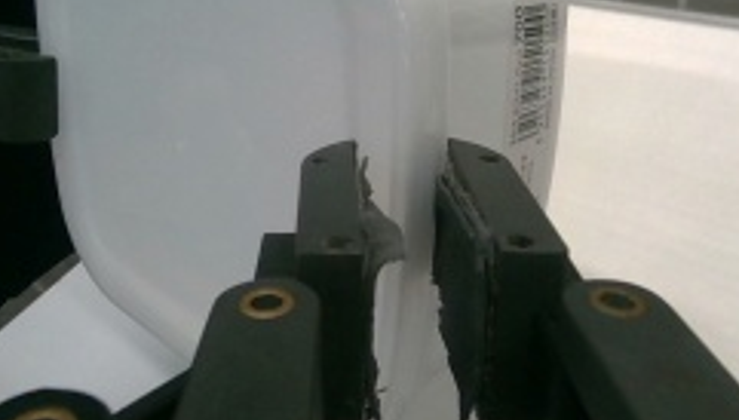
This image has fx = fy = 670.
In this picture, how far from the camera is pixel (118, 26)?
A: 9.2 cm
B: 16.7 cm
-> B
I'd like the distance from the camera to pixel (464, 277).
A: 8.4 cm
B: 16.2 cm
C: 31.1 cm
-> A
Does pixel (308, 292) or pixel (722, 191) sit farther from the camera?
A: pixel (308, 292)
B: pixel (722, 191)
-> B
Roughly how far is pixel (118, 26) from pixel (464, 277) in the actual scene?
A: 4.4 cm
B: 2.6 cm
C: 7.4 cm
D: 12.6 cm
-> D
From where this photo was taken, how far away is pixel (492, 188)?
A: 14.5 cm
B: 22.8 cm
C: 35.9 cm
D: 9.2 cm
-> D
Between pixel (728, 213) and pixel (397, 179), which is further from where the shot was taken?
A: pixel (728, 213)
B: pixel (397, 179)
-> A
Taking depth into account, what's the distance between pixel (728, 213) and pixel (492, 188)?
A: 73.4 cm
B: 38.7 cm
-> B
